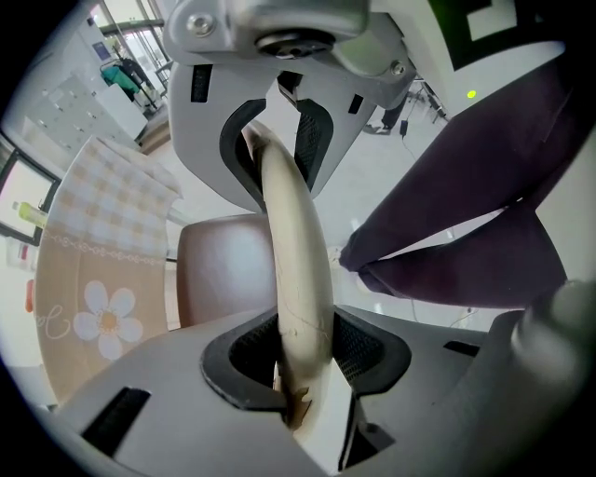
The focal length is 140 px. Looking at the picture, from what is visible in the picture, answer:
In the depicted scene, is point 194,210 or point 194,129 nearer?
point 194,129

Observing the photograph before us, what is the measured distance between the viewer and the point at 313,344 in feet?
0.234

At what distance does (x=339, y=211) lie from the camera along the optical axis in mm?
816

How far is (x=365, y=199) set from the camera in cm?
82.0

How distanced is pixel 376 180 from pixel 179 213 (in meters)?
1.123

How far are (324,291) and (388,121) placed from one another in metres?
1.379

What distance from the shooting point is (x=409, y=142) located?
894 mm

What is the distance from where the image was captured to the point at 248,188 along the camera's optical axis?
9.3cm

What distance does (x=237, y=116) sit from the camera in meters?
0.049

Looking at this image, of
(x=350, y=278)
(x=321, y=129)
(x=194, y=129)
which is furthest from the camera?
(x=350, y=278)

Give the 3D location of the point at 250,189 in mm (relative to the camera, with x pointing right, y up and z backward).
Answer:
(-36, 35, -94)

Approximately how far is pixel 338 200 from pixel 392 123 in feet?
2.785

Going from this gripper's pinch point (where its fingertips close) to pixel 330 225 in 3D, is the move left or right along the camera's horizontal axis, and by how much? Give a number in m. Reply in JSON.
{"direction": "right", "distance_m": 0.159}

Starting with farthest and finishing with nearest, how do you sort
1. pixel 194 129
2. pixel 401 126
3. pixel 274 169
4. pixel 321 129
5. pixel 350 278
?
pixel 401 126 → pixel 350 278 → pixel 274 169 → pixel 321 129 → pixel 194 129

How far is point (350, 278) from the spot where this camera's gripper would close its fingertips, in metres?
0.664

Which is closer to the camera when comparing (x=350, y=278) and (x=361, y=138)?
(x=350, y=278)

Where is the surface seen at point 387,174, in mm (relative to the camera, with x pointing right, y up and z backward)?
(608, 445, -849)

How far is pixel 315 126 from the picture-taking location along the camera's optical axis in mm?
78

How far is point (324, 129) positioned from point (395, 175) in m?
1.077

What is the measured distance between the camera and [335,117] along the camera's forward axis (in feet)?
0.220

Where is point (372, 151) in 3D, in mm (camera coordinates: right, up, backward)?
(540, 653, -895)

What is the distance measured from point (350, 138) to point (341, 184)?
0.846 meters

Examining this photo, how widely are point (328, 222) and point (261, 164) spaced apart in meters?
0.720

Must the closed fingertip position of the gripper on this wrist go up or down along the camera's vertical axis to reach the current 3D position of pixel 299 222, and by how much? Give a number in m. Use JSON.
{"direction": "up", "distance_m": 0.064}

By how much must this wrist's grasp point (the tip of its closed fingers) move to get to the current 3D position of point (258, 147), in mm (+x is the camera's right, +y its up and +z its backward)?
(-47, 135, -2)

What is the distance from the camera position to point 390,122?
81.5cm
